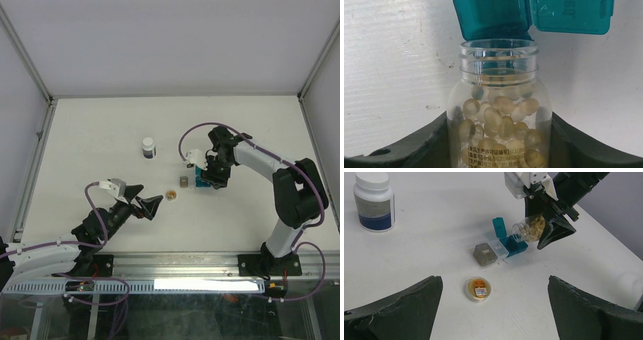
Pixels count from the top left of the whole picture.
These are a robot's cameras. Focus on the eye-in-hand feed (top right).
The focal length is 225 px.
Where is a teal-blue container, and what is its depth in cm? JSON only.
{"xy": [493, 8], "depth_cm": 12.0}
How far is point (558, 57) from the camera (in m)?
0.158
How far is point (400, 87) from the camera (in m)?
0.170
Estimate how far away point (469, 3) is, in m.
0.119
